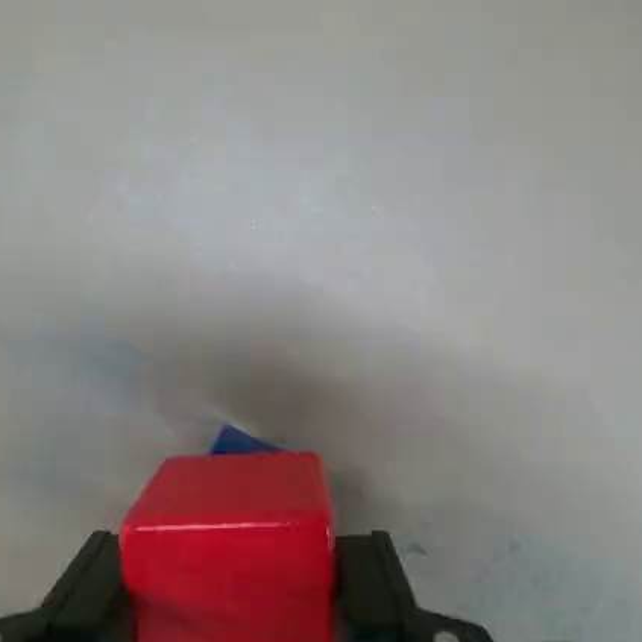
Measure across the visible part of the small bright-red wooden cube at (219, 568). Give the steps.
Physical size ≈ 4.3 cm
Opposite edges: (121, 572), (334, 565)
Size in the image = sqrt((334 - 121)^2 + (572 - 565)^2) = 213 px
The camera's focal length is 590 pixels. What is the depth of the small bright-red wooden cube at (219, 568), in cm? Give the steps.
Depth = focal length * physical size / size in the image = 590 * 4.3 / 213 = 11.9 cm
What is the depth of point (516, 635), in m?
0.246
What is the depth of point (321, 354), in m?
0.231
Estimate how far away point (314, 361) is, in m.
0.232
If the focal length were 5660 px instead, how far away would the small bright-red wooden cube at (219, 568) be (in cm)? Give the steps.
Depth = focal length * physical size / size in the image = 5660 * 4.3 / 213 = 114.3 cm
